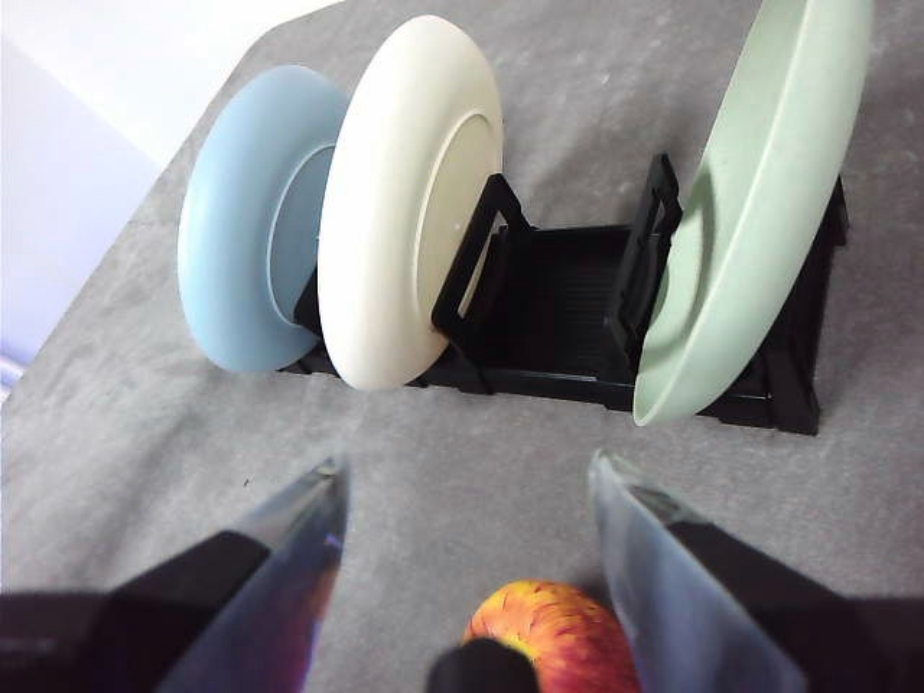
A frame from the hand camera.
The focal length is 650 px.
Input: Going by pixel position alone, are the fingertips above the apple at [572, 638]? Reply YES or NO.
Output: YES
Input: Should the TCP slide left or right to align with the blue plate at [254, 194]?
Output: left
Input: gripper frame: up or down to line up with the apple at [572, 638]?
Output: down
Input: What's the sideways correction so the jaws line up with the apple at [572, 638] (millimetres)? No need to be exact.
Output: 37 right
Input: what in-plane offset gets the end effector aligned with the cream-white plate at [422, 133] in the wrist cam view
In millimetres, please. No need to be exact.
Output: 22 left; 56 up
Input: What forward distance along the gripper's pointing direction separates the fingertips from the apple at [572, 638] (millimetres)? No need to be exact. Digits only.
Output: 69
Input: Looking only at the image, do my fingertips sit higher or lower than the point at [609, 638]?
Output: higher
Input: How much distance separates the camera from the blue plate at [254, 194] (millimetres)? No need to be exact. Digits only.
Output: 361
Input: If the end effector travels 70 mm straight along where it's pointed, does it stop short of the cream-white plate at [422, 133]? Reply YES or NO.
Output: YES
